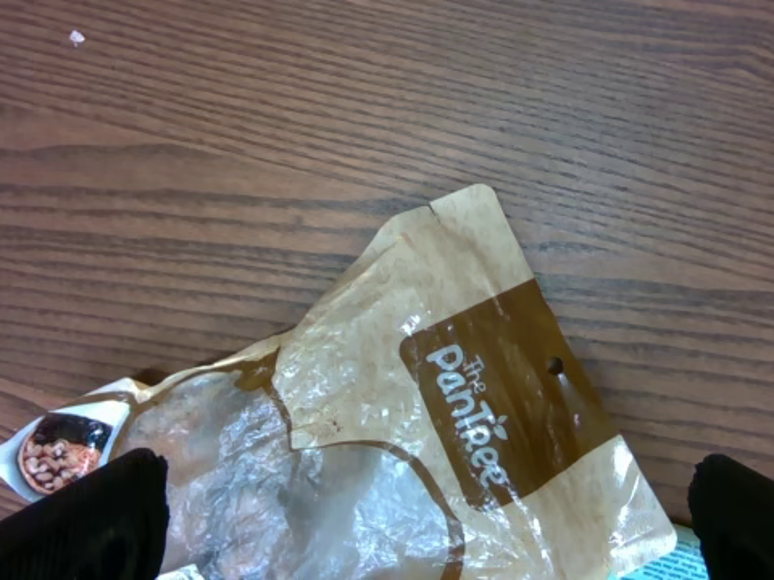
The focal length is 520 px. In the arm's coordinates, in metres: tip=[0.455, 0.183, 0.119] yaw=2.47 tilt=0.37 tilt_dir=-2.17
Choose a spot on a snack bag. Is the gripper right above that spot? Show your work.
Snack bag: at (391, 448)
Where the gripper would land: (450, 368)
Offset right in the picture ≈ -0.022 m
Offset up in the picture ≈ -0.032 m
Picture right, in the arm's axes = (cos(yaw), sin(yaw)) = (cos(2.47), sin(2.47)) = (-0.783, 0.622)
Picture up, in the arm's axes = (-sin(yaw), cos(yaw)) = (-0.622, -0.783)
Move = offset right · picture right + offset up · picture up = -0.022 · (-0.783, 0.622) + (-0.032) · (-0.622, -0.783) = (0.037, 0.011) m
New position = tip + move = (0.455, 0.183) + (0.037, 0.011) = (0.492, 0.194) m
Distance to move = √(0.037² + 0.011²) = 0.039 m
Lined up (within 0.02 m)? 0.039 ≥ 0.02, so no
